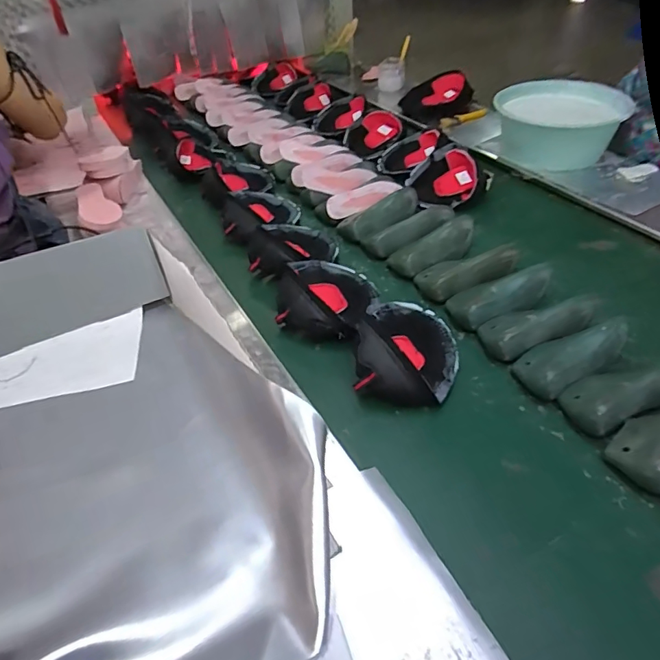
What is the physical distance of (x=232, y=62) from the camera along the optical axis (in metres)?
2.004

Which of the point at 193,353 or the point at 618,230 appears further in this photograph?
the point at 618,230

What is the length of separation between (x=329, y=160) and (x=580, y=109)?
25.54 inches

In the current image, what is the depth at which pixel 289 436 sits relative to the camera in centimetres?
57.4

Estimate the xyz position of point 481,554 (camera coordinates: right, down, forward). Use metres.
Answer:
(0.176, 0.261, 0.563)

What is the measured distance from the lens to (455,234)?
0.952 meters

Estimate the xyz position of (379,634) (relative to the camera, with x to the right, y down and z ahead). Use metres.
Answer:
(0.048, 0.295, 0.471)

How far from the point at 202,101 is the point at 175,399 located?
128.5 centimetres

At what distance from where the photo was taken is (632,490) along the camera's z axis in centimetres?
60.3

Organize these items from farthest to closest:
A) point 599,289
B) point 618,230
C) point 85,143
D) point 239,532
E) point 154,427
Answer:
point 85,143, point 618,230, point 599,289, point 154,427, point 239,532

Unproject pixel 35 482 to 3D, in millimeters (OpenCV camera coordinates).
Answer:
(-364, 189, 600)

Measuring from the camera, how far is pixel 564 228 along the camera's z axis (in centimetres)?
103.9

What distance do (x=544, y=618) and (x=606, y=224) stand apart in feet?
2.786

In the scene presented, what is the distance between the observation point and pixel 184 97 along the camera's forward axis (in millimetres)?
1819

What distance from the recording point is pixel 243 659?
16.99 inches

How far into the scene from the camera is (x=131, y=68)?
1.789 metres

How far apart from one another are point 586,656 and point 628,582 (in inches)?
3.77

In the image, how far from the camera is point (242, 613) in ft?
1.563

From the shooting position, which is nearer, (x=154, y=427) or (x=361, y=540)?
(x=361, y=540)

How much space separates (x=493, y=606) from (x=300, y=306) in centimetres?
49.9

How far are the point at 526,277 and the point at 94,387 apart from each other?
0.713 metres

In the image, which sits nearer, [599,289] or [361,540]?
[361,540]

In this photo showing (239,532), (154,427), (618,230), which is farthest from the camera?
(618,230)
